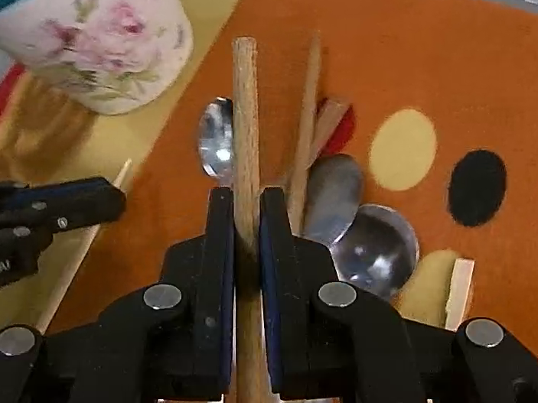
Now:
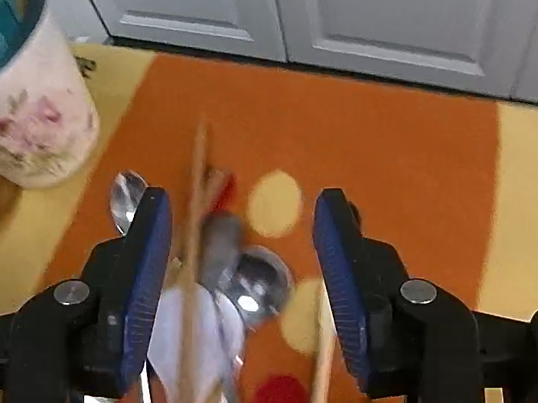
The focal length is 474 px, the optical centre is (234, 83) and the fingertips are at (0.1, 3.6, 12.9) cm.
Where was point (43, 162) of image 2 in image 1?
[119, 82]
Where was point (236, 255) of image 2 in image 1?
[352, 211]
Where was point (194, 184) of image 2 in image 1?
[304, 114]
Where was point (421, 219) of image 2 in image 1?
out of view
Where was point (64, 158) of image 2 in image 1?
[147, 78]
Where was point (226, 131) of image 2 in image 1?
[344, 56]
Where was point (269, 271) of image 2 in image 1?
[391, 236]
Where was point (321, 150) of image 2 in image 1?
[458, 87]
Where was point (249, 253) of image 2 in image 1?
[367, 211]
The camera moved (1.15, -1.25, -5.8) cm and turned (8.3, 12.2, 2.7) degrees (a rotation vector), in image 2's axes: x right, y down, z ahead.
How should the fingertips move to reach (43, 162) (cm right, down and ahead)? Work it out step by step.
Match in image 1: (119, 82)
Lens distortion: too large to triangulate
Depth by eye ≈ 29.5 cm
Right of the camera ≈ -12.8 cm
Down from the camera ≈ 5.3 cm
From the fingertips = (right, down, depth) - fingertips = (-12.8, 5.3, 29.5) - (0.1, 3.6, 12.9) = (-12.9, 1.7, 16.6) cm
Is that point where the fingertips would close? no
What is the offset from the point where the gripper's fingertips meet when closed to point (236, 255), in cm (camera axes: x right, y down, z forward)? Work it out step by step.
Match in image 1: (352, 211)
Lens distortion: too large to triangulate
Depth by eye ≈ 25.1 cm
Right of the camera ≈ 0.1 cm
Down from the camera ≈ 9.5 cm
From the fingertips = (right, down, depth) - fingertips = (0.1, 9.5, 25.1) - (0.1, 3.6, 12.9) = (0.0, 5.9, 12.2) cm
Is that point where the fingertips would close? no
